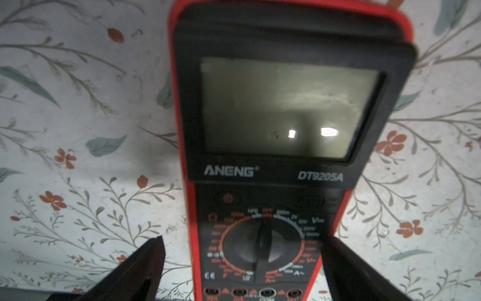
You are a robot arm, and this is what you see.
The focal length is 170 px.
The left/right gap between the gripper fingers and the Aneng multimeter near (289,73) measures 1.7 cm right.
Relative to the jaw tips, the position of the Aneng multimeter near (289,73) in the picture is higher.
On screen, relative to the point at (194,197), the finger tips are lower.
